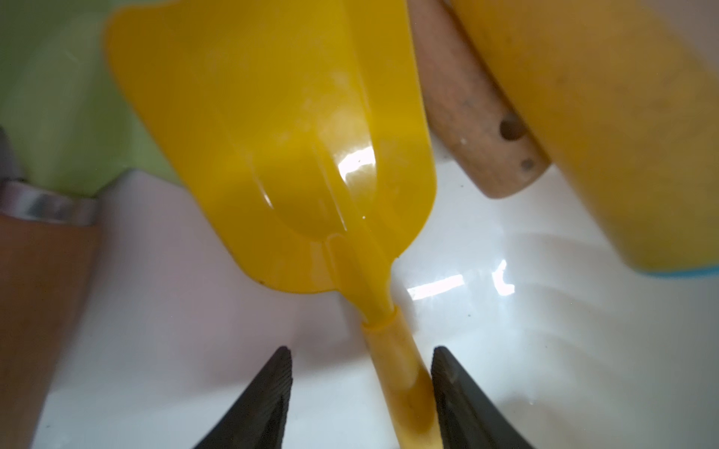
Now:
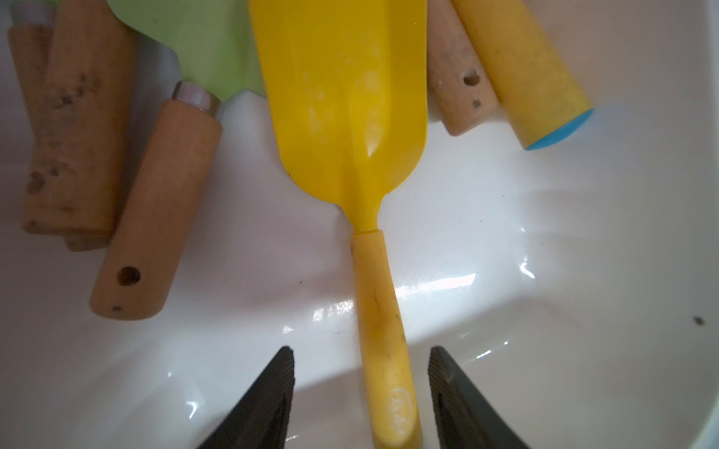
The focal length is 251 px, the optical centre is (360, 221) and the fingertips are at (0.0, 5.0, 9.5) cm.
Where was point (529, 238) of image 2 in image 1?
[530, 335]
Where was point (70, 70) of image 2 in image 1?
out of view
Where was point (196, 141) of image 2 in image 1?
[34, 273]
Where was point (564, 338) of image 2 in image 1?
out of view
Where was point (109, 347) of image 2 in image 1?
out of view
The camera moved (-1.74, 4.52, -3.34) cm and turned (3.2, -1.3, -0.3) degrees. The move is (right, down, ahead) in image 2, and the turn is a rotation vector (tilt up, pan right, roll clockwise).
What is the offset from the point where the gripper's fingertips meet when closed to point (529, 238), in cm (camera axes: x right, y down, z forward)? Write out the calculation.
Match in image 1: (530, 335)
Lens distortion: small
With the camera's turn undone = (530, 335) rotated by (-3.2, 1.3, 0.3) degrees = (543, 355)
Disparity in y = 355 − 238 = 117 px
Pixels from centre = 355 − 221 = 134 px
Depth = (focal length × move down − pixels from centre × move ahead) / disparity = (251 × 4.52 − 134 × (-3.34)) / 117 = (1134.52 − (-447.56)) / 117 = 1582.08 / 117 = 13.5 cm
Right of the camera = (x − centre x) × depth / focal length = (529 − 360) × 13.5 / 251 = 9.1 cm
Down from the camera = (y − centre y) × depth / focal length = (238 − 221) × 13.5 / 251 = 0.9 cm
Offset = (right, down, depth) − fingertips = (9.1, 0.9, 13.5) − (0.0, 5.0, 9.5) = (9.1, -4.1, 4.0) cm
Is that point where the fingertips would close? no
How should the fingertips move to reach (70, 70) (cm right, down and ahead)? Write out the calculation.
Match in image 1: out of view, so can't triangulate
Depth by eye ≈ 8.4 cm
Right of the camera ≈ -9.7 cm
Down from the camera ≈ -4.7 cm
Offset = (right, down, depth) − fingertips = (-9.7, -4.7, 8.4) − (0.0, 5.0, 9.5) = (-9.7, -9.7, -1.1) cm
Is that point where the fingertips would close? no
